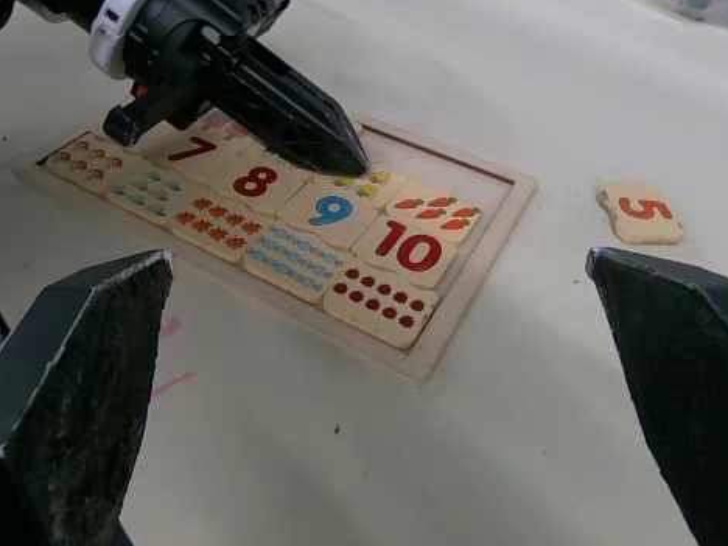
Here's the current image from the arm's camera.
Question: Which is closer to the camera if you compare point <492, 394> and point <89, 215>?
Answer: Point <492, 394>.

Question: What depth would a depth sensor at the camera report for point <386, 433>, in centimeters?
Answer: 18.9 cm.

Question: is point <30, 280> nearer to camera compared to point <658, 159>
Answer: Yep.

